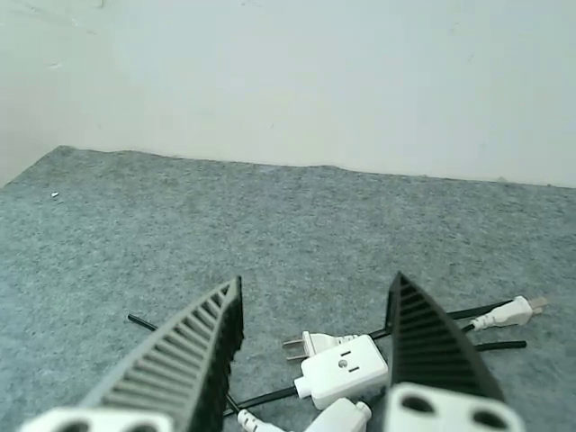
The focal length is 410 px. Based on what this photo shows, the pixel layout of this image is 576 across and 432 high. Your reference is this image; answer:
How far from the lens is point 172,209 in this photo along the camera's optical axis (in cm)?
43.1

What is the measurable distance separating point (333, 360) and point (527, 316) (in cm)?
14.1

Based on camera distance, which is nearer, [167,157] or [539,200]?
[539,200]

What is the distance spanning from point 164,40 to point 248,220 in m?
0.214

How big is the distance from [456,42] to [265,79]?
0.188 m

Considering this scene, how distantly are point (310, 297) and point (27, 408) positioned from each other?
0.206 meters

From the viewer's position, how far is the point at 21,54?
19.12 inches

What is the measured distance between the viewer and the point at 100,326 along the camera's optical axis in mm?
313

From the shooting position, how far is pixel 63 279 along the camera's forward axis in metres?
0.356

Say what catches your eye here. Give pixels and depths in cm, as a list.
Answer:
- white two-prong plug (305, 344): 28.0 cm
- white outlet socket (342, 371): 24.9 cm

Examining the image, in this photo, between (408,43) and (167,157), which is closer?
(408,43)

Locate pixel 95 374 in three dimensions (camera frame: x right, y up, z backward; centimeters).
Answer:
(-13.1, -10.9, -28.0)

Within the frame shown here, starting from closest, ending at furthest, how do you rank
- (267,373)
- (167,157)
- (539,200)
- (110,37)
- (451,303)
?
1. (267,373)
2. (451,303)
3. (539,200)
4. (110,37)
5. (167,157)

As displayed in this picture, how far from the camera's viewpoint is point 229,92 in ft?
1.485

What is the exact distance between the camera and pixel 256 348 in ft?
0.949

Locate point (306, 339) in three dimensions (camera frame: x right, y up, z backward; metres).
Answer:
(0.014, -0.084, -0.279)

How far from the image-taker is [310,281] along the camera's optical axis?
33.7cm

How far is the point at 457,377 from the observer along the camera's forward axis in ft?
0.265
